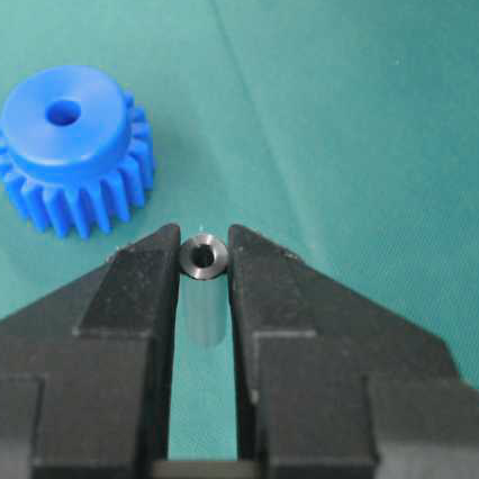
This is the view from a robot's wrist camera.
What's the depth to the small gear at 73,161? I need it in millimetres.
Roughly 273mm.
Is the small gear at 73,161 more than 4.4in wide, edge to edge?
No.
